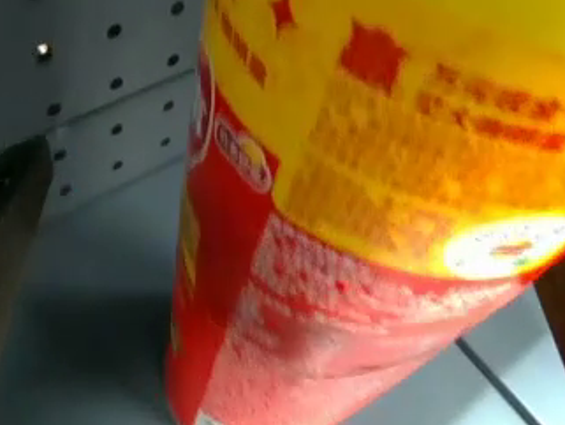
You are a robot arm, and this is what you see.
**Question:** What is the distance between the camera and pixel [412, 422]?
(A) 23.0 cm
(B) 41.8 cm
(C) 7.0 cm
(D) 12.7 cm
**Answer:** (A) 23.0 cm

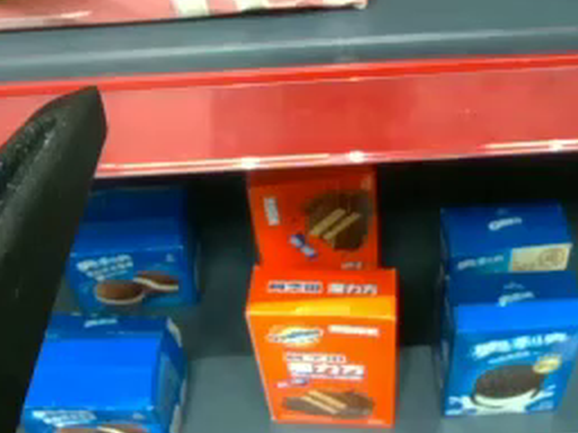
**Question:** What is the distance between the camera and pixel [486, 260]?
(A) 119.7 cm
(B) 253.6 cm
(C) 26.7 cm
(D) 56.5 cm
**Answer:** (D) 56.5 cm

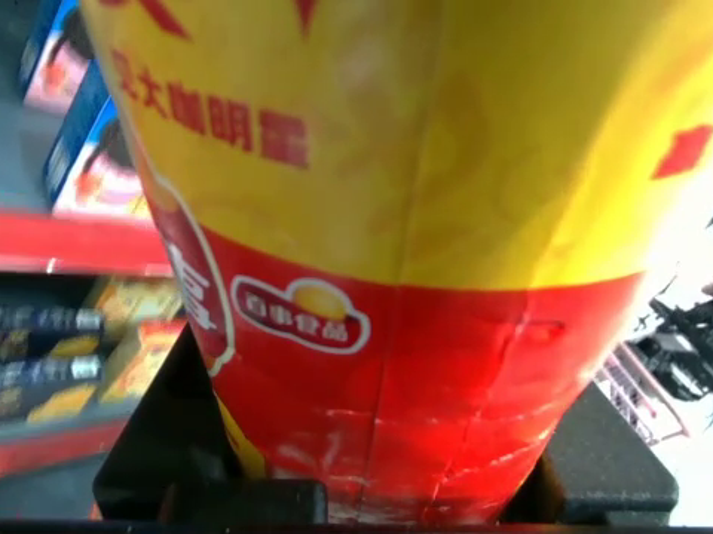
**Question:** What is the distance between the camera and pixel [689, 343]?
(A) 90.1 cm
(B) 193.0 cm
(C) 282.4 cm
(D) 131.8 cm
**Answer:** (B) 193.0 cm

